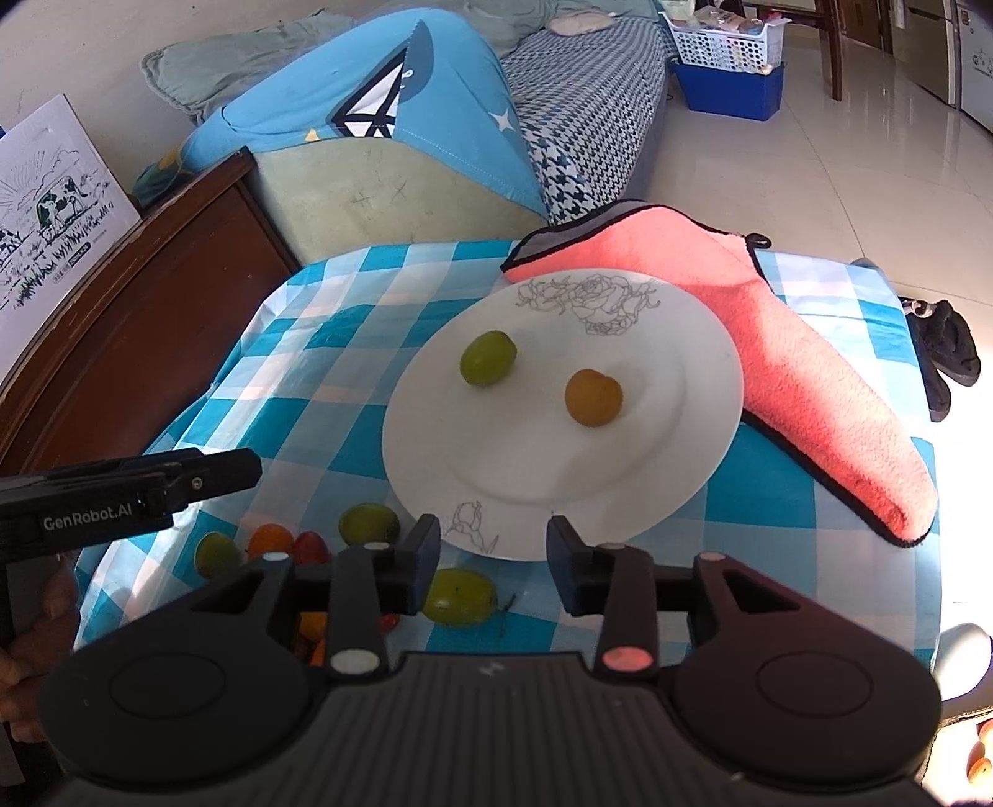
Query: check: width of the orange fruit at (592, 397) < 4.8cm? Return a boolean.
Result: true
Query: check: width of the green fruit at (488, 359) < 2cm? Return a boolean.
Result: false
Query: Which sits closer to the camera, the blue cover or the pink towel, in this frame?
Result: the pink towel
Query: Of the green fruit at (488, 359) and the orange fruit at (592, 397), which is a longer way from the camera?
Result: the green fruit
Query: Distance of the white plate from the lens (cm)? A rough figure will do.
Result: 20cm
